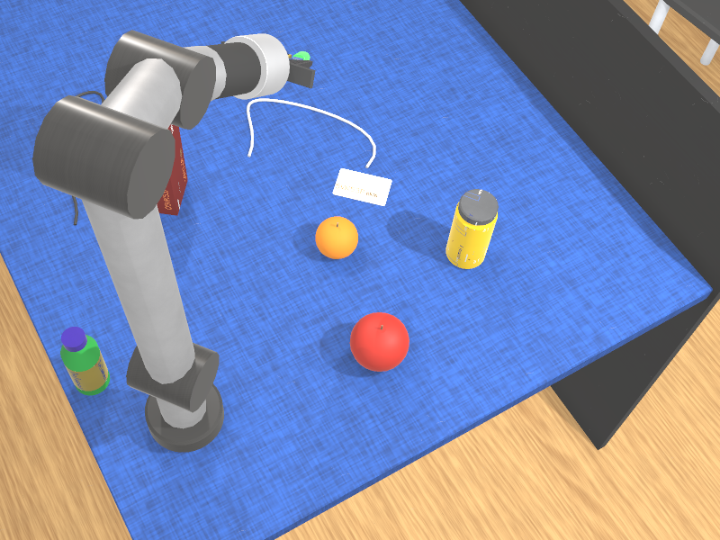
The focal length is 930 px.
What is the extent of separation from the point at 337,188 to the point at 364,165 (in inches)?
2.63

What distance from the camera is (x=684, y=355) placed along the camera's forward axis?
2.126 metres

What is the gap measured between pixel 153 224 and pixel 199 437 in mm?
467

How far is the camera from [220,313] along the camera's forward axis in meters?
1.358

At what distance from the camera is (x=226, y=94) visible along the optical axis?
1027 mm

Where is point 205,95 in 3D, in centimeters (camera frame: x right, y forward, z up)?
(-16.1, 97.3, 18.2)

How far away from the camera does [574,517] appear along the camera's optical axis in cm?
191.5

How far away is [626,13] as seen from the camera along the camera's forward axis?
135.1 centimetres

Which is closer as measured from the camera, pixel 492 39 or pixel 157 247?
pixel 157 247

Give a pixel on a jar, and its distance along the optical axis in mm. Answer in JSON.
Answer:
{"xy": [472, 229], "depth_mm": 1324}

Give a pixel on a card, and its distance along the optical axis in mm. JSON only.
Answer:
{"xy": [362, 187], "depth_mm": 1489}

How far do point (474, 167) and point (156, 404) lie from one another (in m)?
0.641

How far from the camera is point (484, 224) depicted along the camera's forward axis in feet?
4.325

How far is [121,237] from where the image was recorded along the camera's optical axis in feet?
2.688

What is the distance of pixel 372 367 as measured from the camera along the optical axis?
128.4 centimetres

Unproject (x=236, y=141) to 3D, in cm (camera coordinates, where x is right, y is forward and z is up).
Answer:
(-20.2, 152.5, 21.0)

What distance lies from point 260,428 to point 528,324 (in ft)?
1.385

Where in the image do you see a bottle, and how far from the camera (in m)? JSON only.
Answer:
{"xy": [84, 362], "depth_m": 1.202}

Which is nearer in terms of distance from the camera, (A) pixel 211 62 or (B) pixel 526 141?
(A) pixel 211 62

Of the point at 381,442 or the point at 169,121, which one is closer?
the point at 169,121
